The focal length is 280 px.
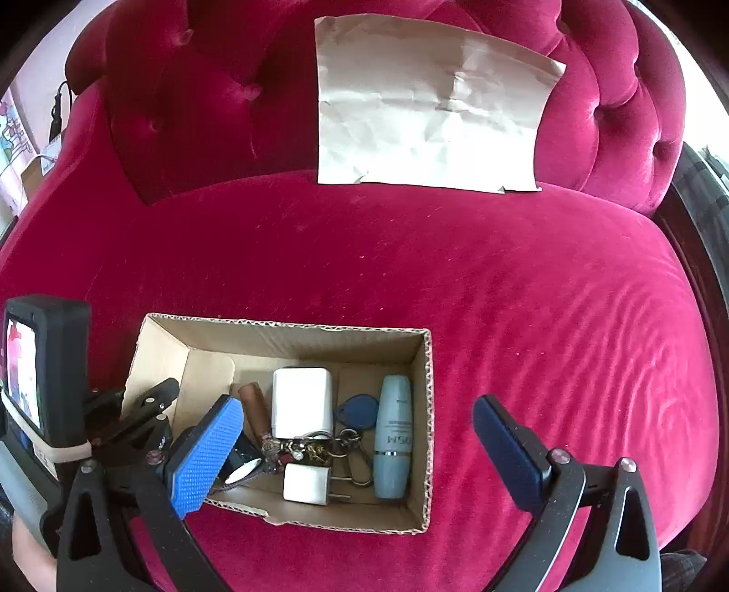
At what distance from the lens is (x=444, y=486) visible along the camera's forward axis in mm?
174

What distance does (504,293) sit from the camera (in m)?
0.241

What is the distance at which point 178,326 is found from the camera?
0.181 m

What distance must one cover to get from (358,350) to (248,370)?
9.8cm

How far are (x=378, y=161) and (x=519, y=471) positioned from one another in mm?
349

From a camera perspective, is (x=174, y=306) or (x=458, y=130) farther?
(x=458, y=130)

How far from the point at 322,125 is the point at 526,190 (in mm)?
282

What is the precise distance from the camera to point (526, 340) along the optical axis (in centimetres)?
21.9

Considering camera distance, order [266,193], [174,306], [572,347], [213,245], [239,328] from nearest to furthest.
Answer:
[239,328] → [572,347] → [174,306] → [213,245] → [266,193]

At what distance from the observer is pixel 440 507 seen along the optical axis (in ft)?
0.546

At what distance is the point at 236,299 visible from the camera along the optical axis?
0.826 ft

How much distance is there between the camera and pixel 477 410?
0.335 ft

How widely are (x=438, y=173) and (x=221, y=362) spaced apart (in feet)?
1.069

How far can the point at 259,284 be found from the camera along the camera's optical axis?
0.847ft

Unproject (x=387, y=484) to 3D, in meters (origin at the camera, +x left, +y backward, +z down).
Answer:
(-0.017, -0.156, 0.110)

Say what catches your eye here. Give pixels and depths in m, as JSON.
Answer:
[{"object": "cardboard box", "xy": [426, 410], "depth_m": 0.140}, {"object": "white rectangular block", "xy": [301, 401], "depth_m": 0.181}, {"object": "blue key fob", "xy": [356, 411], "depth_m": 0.194}, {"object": "brown cylinder", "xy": [255, 405], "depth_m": 0.192}, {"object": "small white plug adapter", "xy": [306, 484], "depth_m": 0.154}, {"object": "crimson velvet sofa", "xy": [455, 273], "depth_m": 0.253}]

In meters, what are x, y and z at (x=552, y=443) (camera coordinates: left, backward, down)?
(-0.163, -0.177, 0.109)

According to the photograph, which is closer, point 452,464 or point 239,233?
point 452,464
